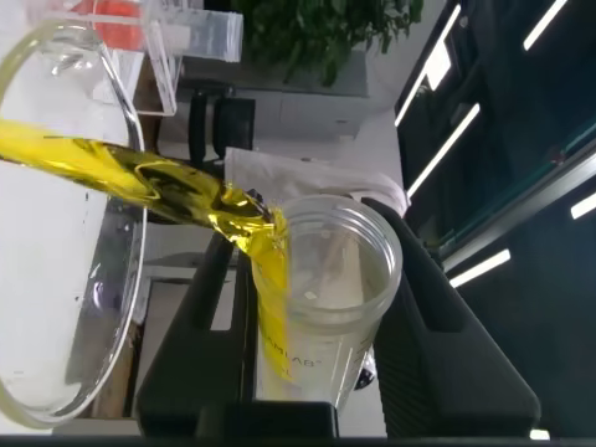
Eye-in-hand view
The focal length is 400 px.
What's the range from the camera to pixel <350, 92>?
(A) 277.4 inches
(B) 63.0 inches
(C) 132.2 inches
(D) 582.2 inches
(C) 132.2 inches
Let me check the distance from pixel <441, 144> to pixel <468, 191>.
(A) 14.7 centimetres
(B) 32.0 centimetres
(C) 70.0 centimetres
(C) 70.0 centimetres
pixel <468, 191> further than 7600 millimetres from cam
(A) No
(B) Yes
(A) No
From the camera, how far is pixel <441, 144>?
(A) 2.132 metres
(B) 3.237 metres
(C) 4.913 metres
(C) 4.913 metres
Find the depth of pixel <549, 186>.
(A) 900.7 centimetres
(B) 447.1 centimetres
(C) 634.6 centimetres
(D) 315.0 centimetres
(D) 315.0 centimetres
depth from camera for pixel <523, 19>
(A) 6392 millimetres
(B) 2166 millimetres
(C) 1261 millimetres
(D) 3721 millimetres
(D) 3721 millimetres
